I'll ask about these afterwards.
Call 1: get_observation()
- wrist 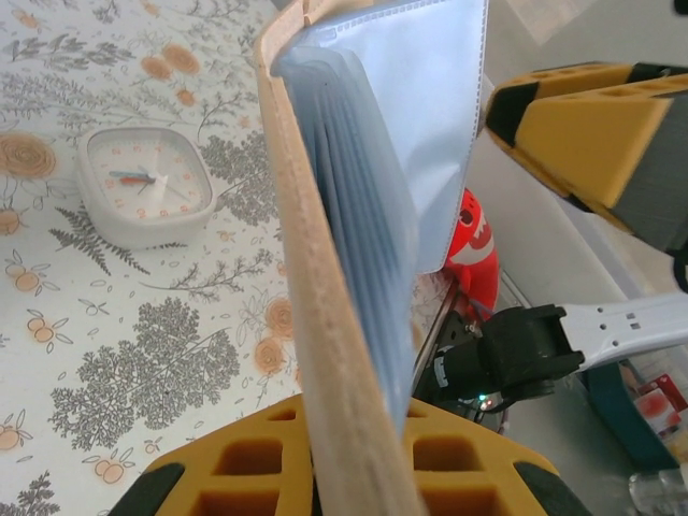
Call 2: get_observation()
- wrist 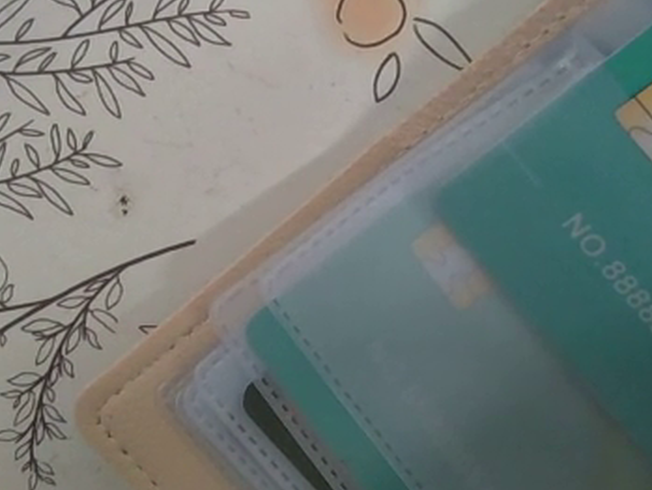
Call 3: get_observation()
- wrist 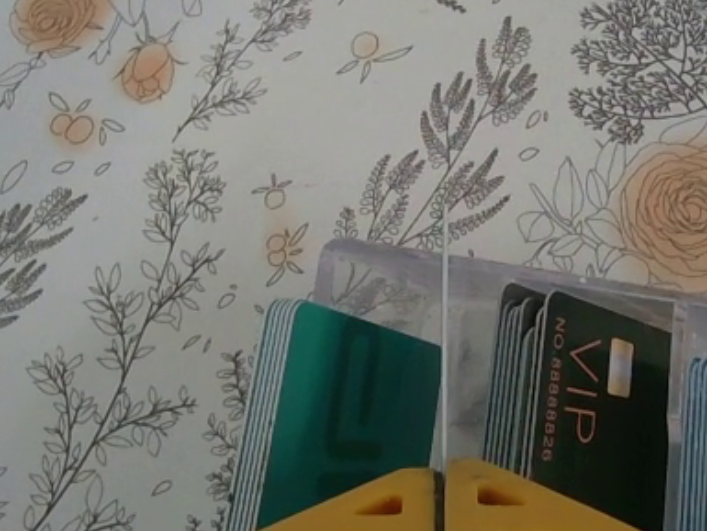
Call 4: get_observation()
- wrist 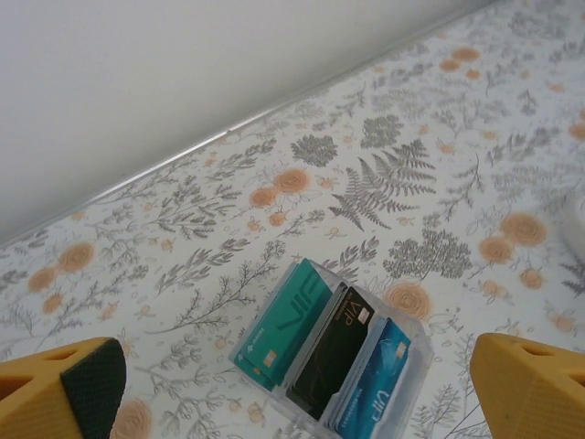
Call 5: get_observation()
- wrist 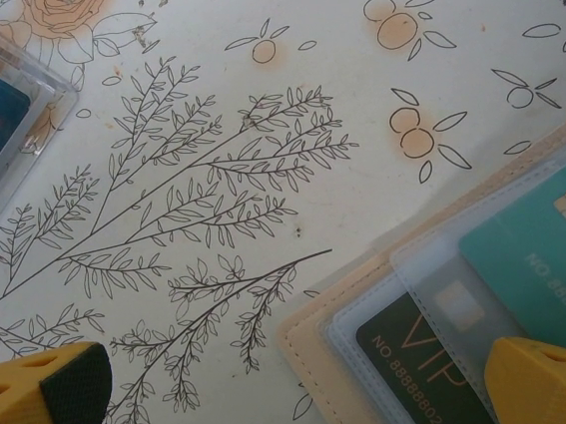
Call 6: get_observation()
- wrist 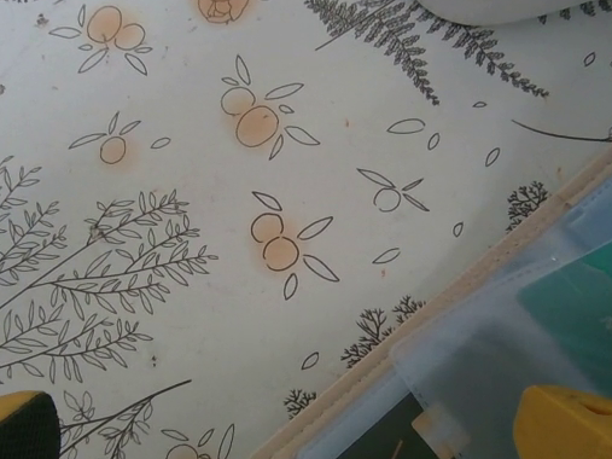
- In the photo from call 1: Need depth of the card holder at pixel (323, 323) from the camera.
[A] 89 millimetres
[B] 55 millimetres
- [B]
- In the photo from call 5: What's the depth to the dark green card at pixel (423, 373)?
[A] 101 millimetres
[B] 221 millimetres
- [A]
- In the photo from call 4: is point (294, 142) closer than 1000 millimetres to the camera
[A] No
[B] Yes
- [B]
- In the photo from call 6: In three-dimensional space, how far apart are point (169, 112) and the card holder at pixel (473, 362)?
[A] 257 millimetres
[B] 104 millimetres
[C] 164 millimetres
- [B]
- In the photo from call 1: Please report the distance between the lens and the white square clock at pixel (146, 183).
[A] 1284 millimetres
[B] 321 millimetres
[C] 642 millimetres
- [B]
